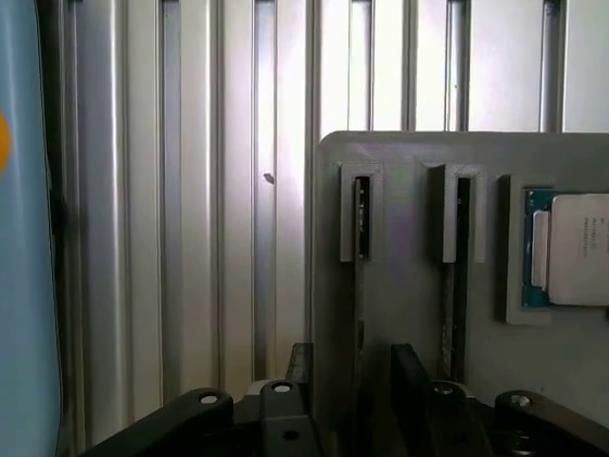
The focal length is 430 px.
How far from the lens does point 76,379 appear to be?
0.612 feet

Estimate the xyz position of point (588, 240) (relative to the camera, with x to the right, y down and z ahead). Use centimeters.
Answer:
(10.6, 0.4, 15.5)

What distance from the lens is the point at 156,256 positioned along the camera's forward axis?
184mm

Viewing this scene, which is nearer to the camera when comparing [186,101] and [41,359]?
[41,359]

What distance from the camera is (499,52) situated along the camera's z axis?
172 millimetres

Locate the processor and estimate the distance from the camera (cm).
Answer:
(598,250), 15.5 cm

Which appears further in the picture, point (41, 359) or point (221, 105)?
point (221, 105)

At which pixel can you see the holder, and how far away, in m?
(407,168), 0.170 m

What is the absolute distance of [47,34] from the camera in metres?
0.179

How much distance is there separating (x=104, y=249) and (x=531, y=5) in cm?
20.5

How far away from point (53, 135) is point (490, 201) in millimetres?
183

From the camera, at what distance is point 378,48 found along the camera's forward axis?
0.574 feet

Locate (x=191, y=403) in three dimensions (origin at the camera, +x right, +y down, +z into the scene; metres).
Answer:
(-0.026, 0.040, 0.097)

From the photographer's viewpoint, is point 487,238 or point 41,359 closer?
point 41,359

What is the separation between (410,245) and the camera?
172 millimetres

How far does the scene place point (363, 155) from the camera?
0.171m

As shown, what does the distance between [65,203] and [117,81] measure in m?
0.056

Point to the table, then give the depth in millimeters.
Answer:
(211,124), 180 millimeters

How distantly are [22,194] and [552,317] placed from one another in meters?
0.202

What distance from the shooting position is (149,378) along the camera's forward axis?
0.612ft
